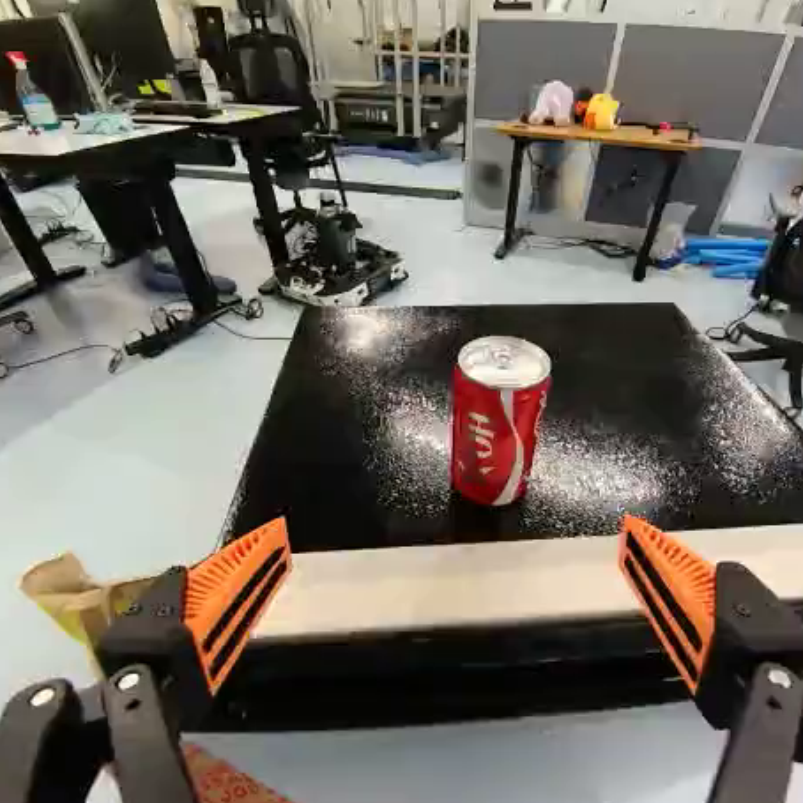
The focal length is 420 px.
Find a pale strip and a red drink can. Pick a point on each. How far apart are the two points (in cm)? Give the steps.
Pale strip: at (487, 588), depth: about 25.4 cm
Red drink can: at (499, 423), depth: about 24.6 cm
Offset across the image: about 9.9 cm
Depth offset = 25.4 - 24.6 = 0.8 cm
Distance = sqrt(offset across the image^2 + depth offset^2) = sqrt(9.9^2 + 0.8^2) = 9.9 cm
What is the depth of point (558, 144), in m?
2.652
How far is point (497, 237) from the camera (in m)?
3.038
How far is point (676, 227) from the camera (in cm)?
261.3
